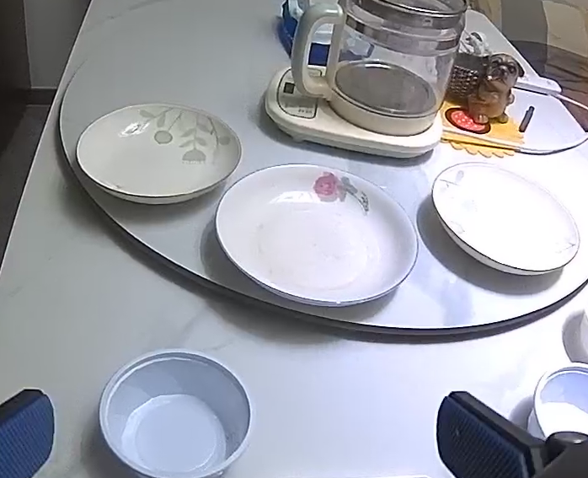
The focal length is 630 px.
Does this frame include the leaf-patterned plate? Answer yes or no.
Yes
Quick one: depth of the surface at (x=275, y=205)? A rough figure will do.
Around 70 cm
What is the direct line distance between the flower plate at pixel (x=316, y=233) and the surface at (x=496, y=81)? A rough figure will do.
Around 42 cm
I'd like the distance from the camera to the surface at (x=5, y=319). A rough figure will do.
Around 58 cm
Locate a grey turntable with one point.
(x=518, y=313)
